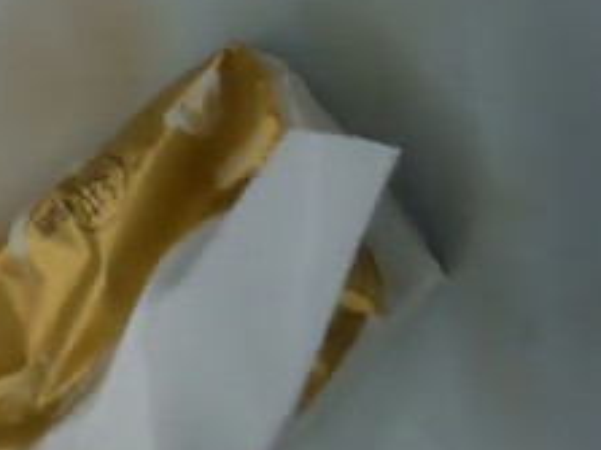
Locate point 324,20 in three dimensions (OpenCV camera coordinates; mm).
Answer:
(7, -59, 352)

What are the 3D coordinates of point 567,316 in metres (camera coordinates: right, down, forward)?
(0.076, 0.026, 0.360)

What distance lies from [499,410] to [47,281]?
0.136 m

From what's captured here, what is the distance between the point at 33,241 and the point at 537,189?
0.145m

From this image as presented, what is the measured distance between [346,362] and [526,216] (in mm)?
67

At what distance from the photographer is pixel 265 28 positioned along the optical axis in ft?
1.154

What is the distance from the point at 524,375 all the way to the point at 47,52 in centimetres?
16.8

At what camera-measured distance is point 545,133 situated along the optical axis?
0.355 metres

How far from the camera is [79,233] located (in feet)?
1.085

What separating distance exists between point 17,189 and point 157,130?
0.058 m

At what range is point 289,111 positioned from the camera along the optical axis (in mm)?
324

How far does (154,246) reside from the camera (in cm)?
33.1

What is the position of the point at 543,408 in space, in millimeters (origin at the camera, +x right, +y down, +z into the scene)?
(70, 53, 363)

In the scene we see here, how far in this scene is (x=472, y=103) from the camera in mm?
354

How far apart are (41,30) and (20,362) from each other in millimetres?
97

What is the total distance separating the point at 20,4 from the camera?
351 millimetres

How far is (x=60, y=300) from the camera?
0.335 metres

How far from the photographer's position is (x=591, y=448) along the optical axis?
364mm
